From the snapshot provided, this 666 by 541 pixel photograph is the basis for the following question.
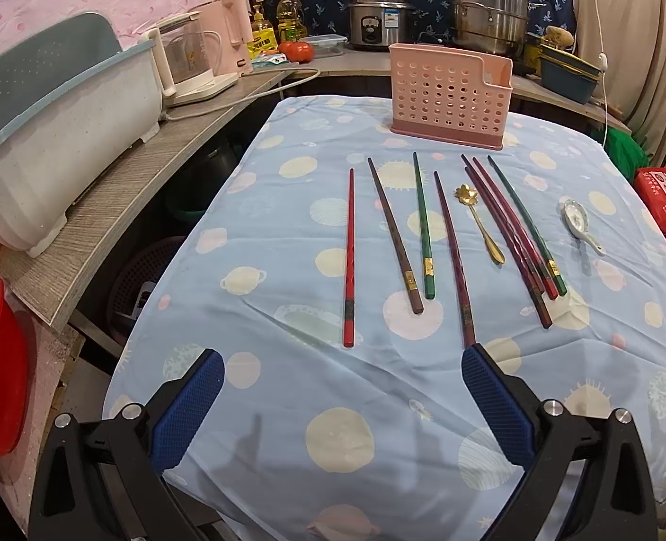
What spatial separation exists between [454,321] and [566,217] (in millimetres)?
220

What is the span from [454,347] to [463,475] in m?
0.099

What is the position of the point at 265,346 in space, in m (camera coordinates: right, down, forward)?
(-0.054, 0.060, 0.222)

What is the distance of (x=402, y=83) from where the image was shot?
0.364 meters

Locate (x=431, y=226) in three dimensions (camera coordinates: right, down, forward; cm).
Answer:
(10.2, -4.6, 28.7)

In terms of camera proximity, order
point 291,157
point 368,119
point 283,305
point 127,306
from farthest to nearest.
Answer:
point 127,306
point 368,119
point 291,157
point 283,305

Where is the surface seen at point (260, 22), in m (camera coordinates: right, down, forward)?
(-0.257, -0.848, 0.704)

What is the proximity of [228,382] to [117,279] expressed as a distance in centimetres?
53.0

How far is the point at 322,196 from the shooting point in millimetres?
336

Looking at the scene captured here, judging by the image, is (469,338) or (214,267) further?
(214,267)

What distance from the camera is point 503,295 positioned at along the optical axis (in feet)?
0.735

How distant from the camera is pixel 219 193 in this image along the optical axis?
15.24 inches

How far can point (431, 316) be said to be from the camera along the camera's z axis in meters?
0.223

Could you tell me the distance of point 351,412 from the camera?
7.22 inches

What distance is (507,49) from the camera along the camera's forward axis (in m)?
0.614

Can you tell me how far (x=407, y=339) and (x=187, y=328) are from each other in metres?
0.193

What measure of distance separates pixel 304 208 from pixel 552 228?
0.293 meters

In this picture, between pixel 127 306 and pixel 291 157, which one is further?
pixel 127 306

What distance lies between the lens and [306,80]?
0.481 metres

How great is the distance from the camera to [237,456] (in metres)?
0.167

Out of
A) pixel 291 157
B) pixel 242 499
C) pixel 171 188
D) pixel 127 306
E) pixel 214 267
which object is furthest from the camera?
pixel 171 188

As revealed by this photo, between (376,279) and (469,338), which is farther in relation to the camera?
(376,279)

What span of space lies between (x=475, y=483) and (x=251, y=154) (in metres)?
0.503
